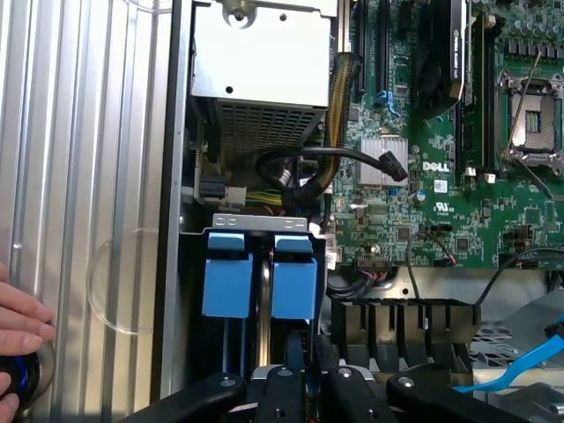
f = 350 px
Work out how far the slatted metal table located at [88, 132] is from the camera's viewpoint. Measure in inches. 12.3 inches from the camera.
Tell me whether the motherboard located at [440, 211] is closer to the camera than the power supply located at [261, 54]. No
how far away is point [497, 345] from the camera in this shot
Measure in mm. The depth is 290 millimeters.
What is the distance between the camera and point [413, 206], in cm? About 32.0 centimeters from the camera.
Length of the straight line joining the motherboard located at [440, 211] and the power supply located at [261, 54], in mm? Somewhere around 239 millimeters.
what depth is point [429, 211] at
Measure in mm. Around 322 millimeters.
